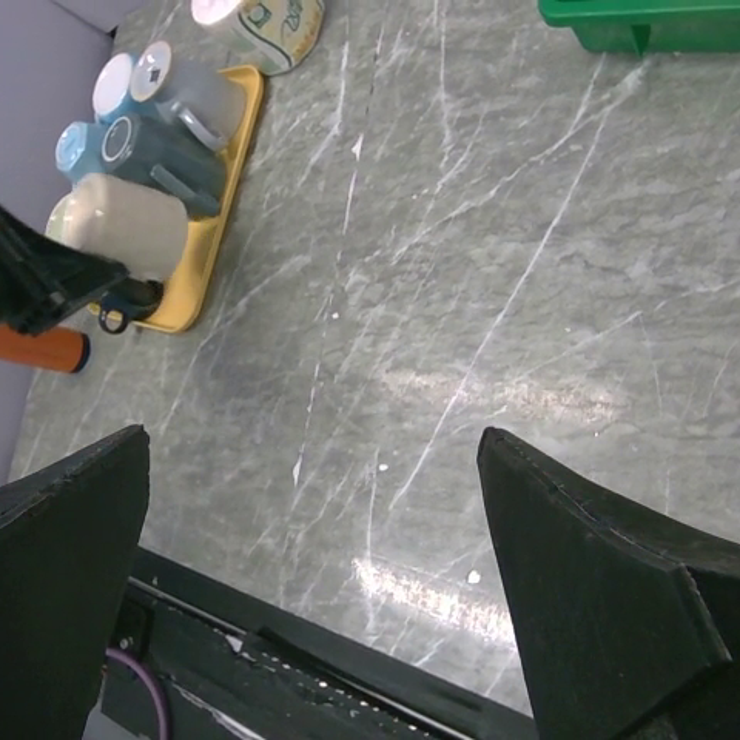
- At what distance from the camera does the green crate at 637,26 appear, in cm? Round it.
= 39
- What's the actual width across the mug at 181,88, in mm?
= 72
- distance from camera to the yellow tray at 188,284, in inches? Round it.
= 26
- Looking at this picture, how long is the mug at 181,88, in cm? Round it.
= 12
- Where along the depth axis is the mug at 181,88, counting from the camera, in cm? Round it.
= 62
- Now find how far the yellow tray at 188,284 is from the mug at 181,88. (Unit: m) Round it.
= 0.20
